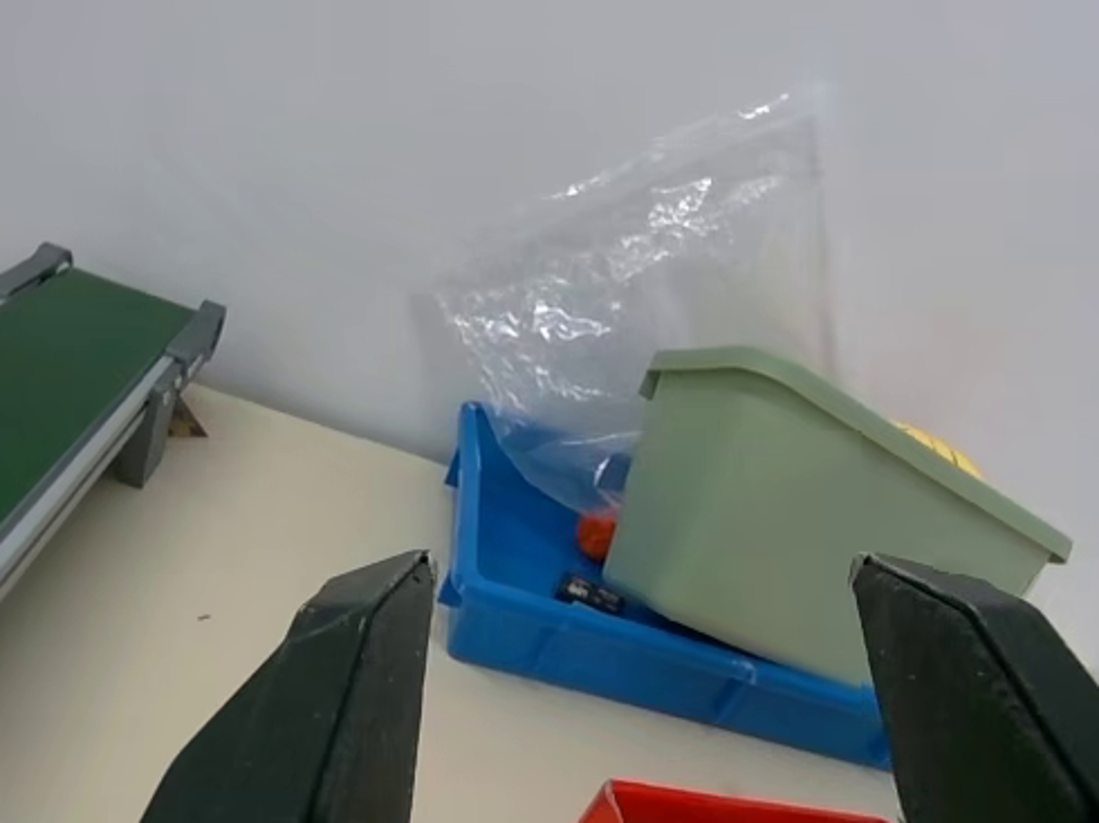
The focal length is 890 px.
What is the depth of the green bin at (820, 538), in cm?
51.0
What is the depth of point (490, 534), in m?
0.60
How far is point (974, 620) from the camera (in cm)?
7.8
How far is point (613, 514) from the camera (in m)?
0.60
